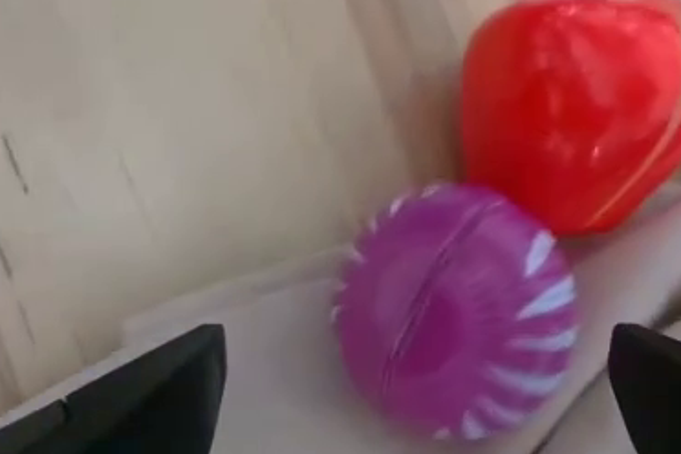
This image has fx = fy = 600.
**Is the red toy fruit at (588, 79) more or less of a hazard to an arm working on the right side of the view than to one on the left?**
more

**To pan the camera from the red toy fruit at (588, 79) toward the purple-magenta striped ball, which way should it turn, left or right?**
left

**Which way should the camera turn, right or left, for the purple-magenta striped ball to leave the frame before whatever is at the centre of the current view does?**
left

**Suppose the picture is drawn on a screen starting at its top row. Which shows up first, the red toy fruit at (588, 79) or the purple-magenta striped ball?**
the red toy fruit

